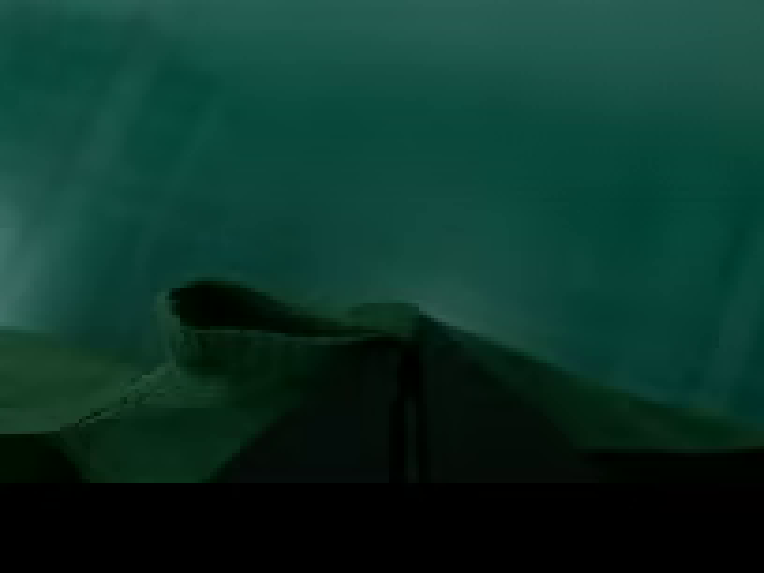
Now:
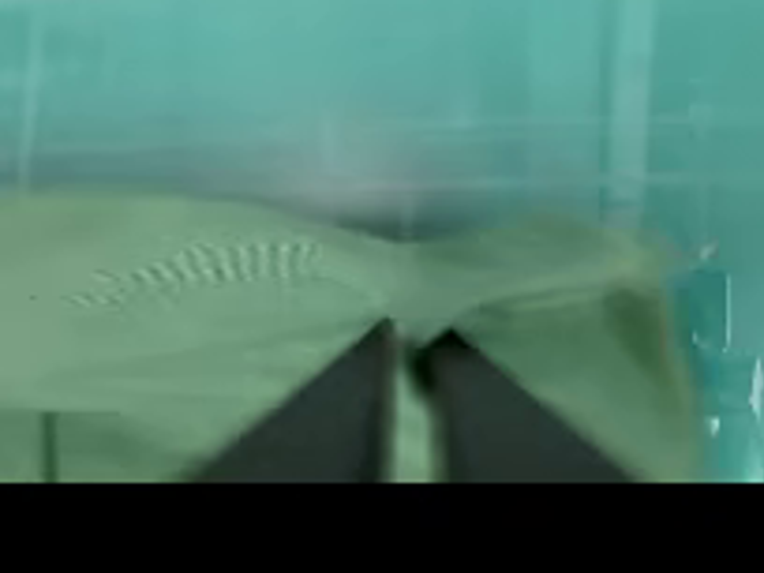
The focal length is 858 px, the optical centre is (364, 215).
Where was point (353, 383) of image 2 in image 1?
on the gripper
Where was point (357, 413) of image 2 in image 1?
on the gripper
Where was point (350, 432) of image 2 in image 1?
on the gripper
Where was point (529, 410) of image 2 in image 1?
on the gripper
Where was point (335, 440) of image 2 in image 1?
on the gripper
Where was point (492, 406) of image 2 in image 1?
on the gripper
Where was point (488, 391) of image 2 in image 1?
on the gripper
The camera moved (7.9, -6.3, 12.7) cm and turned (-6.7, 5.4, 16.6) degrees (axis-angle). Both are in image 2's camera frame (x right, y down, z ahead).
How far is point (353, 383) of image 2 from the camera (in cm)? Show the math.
Same point in image 1: it moves with the camera, so can't triangulate
Estimated depth ≈ 13.4 cm
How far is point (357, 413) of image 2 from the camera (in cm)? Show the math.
Same point in image 1: it moves with the camera, so can't triangulate
Estimated depth ≈ 12.3 cm
